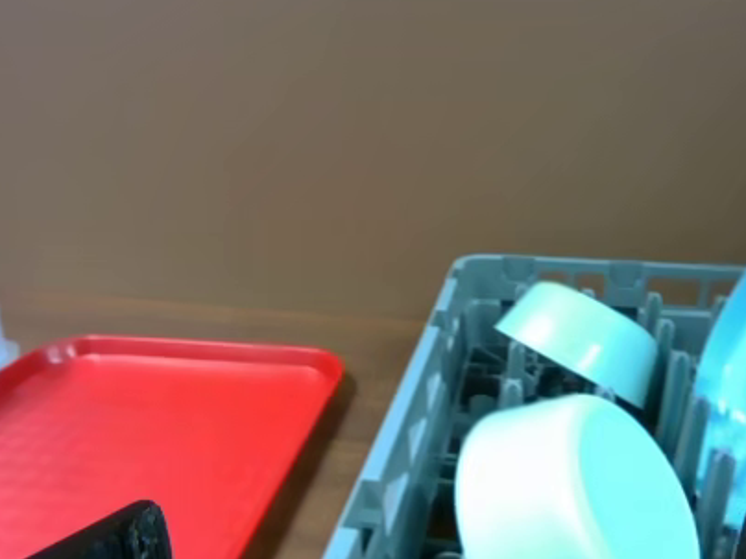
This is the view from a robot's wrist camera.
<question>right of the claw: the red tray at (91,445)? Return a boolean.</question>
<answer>False</answer>
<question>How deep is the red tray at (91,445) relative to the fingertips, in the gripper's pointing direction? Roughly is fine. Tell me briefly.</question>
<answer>11 inches forward.</answer>
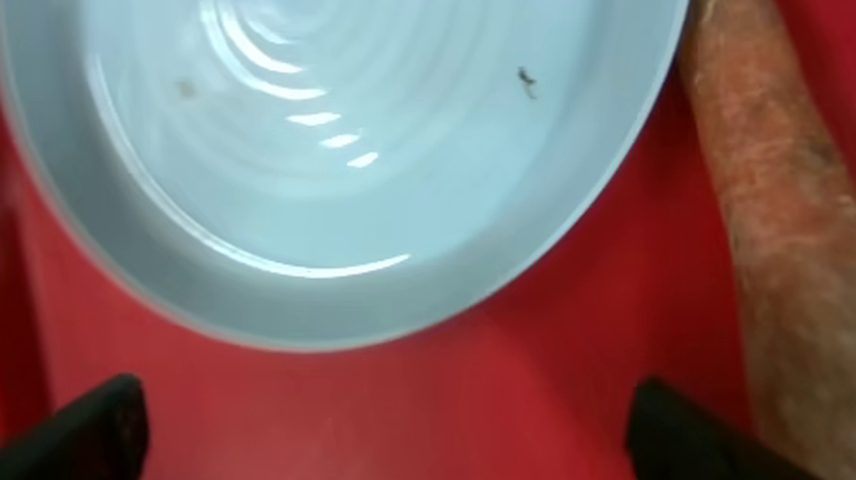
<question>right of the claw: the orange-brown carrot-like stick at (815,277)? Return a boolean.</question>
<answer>True</answer>
